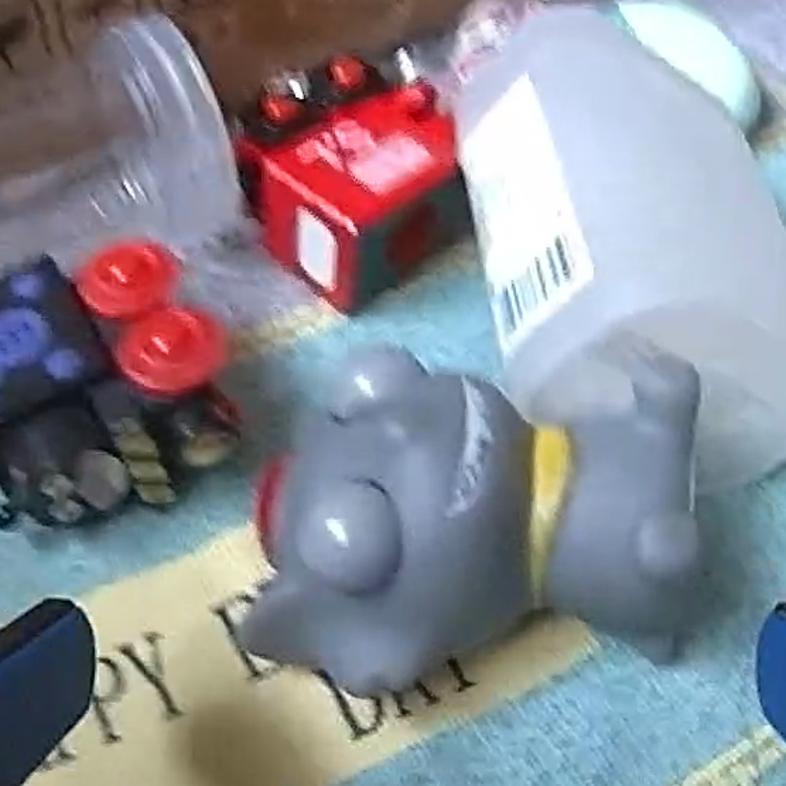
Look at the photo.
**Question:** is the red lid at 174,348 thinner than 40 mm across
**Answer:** yes

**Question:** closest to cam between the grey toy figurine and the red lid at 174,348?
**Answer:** the grey toy figurine

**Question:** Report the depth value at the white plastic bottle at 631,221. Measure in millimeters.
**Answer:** 167 mm

